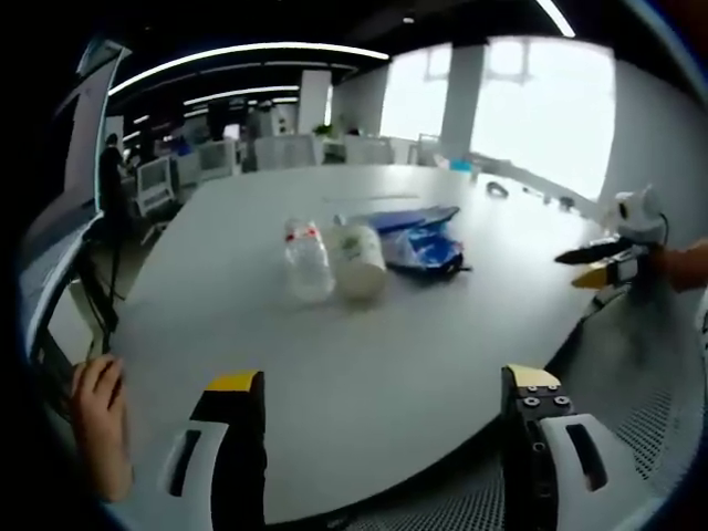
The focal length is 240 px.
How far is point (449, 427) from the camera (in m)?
0.158
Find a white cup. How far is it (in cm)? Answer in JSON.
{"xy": [360, 266], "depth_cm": 25.5}
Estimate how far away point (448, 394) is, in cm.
18.6
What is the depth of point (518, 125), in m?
1.877
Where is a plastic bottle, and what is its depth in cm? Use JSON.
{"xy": [311, 279], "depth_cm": 26.1}
